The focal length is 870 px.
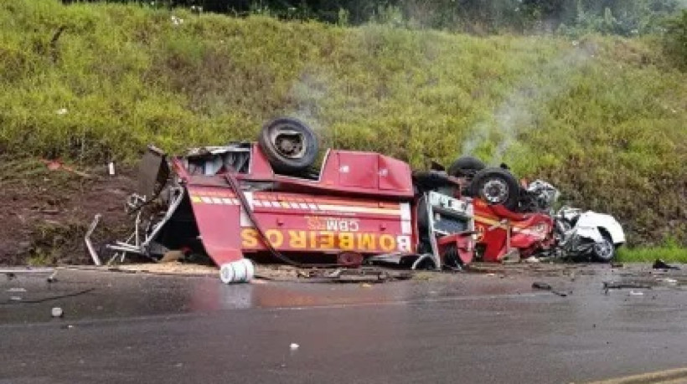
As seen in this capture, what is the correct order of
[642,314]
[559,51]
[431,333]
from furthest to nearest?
1. [559,51]
2. [642,314]
3. [431,333]

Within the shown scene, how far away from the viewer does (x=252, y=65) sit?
20.9 meters

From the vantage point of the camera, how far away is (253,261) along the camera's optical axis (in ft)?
38.9

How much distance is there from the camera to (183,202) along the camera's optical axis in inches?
452

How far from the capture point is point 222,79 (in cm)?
2005

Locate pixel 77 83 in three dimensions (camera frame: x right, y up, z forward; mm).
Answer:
(-5377, 2202, 17500)

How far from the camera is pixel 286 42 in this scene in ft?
74.4

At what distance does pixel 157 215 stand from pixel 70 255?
4.40 feet

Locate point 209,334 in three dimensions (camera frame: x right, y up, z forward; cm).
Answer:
(-98, -105, 637)

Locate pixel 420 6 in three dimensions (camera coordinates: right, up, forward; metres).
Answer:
(2.67, 6.49, 30.19)

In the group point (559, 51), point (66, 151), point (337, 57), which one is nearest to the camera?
point (66, 151)

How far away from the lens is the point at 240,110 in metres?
18.9

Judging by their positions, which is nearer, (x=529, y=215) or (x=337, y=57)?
(x=529, y=215)

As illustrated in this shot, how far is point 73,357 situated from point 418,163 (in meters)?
14.0

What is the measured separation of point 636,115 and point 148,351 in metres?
22.0

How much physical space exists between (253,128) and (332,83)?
410 centimetres

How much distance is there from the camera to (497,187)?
49.7 feet

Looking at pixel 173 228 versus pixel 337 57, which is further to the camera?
pixel 337 57

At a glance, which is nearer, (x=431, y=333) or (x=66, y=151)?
(x=431, y=333)

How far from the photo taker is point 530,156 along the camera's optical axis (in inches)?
824

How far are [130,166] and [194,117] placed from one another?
9.70ft

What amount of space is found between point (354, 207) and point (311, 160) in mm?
957

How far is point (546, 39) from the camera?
29422 millimetres
